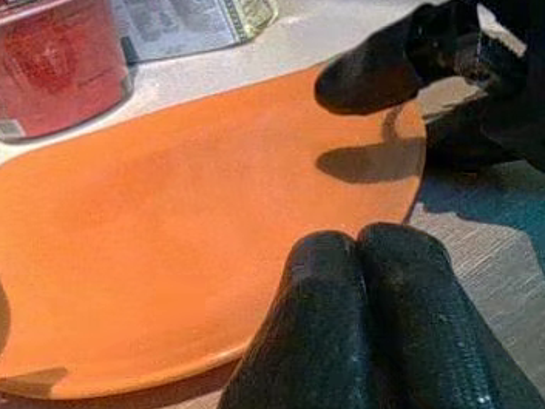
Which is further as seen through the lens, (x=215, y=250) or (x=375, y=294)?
(x=215, y=250)

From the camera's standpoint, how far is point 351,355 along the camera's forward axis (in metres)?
0.066

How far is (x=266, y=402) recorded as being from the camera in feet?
0.206

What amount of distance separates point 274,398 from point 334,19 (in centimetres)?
44.8

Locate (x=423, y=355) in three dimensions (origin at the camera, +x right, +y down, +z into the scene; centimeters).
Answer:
(1.6, 1.6, 6.5)

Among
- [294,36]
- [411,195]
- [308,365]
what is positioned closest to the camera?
[308,365]

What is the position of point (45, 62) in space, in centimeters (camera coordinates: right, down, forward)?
(-14.0, -8.8, 39.3)

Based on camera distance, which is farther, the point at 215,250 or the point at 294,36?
the point at 294,36

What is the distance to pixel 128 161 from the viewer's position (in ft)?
1.093

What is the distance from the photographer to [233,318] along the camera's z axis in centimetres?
19.9

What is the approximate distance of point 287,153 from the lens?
11.32 inches

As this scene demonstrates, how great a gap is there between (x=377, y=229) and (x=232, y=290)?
124mm

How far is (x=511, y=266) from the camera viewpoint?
20.7 cm

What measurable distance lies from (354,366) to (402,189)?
0.567 feet

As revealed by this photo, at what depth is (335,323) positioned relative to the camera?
0.228 feet

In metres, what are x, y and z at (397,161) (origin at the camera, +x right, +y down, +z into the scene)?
(0.050, -0.017, 0.245)

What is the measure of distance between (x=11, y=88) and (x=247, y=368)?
0.375 metres

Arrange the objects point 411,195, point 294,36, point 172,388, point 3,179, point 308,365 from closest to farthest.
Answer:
1. point 308,365
2. point 172,388
3. point 411,195
4. point 3,179
5. point 294,36

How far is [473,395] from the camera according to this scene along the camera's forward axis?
0.060 meters

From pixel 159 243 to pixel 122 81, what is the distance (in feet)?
0.705

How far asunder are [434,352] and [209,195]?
0.719ft

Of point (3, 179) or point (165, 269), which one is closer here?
point (165, 269)

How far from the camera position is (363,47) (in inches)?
8.55
